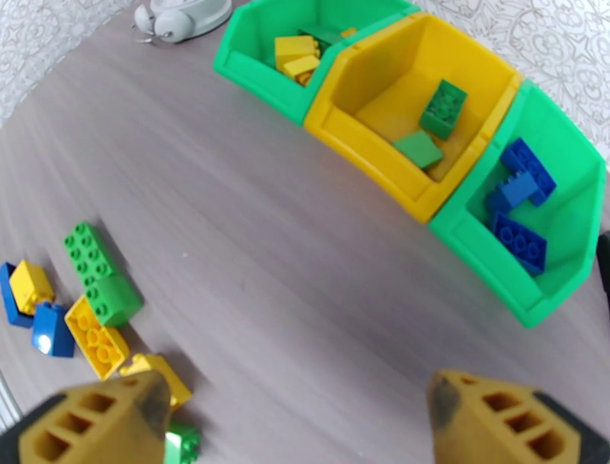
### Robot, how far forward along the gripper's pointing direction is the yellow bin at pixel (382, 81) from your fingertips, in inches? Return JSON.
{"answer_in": 9.8}

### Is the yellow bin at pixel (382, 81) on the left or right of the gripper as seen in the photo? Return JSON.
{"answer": "right"}

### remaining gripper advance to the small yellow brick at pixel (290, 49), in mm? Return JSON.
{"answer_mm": 265}

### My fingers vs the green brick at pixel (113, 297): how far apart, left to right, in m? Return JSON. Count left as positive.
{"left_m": 0.144}

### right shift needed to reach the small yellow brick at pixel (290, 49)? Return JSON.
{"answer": false}

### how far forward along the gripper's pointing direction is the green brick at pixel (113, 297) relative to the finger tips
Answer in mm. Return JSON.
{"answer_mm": 102}

